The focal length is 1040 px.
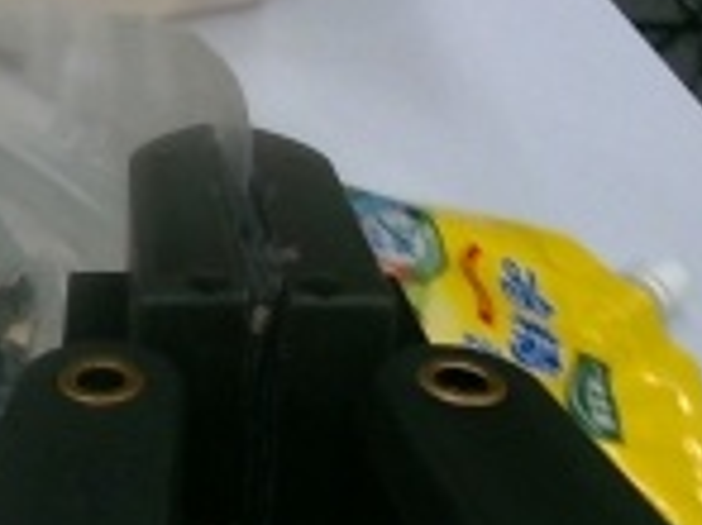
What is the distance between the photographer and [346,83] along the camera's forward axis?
458 mm

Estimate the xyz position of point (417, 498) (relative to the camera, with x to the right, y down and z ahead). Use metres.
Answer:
(0.004, 0.014, 0.067)

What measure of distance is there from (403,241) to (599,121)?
154mm

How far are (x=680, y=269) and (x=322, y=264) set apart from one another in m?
0.374

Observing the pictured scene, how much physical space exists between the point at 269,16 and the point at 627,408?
21.7cm

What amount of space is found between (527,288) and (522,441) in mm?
344

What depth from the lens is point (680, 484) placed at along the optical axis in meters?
0.387

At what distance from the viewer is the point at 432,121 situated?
464 millimetres

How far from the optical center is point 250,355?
78 millimetres

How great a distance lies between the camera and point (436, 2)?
20.12 inches

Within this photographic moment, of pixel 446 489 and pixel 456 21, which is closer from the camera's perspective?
pixel 446 489

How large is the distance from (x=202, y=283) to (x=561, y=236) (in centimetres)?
37.1

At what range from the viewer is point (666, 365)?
41.9 cm

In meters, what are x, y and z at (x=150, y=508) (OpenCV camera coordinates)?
(-0.011, 0.014, 0.058)

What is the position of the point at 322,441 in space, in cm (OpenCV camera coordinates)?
(-0.3, 1.3, 8.0)

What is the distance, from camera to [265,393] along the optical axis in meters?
0.080

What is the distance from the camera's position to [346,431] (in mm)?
80

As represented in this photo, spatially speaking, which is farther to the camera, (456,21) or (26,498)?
(456,21)

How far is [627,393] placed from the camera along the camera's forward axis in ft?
1.329
